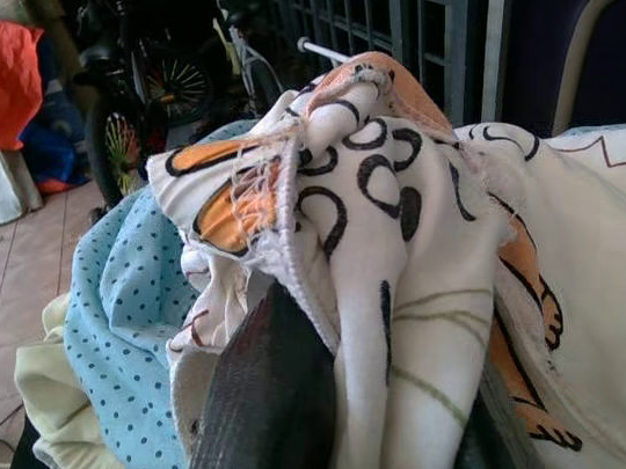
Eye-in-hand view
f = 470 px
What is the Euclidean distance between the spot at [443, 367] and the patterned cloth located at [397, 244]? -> 17mm.
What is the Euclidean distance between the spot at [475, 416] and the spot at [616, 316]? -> 66mm.
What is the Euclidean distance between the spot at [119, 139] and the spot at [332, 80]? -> 1383mm.
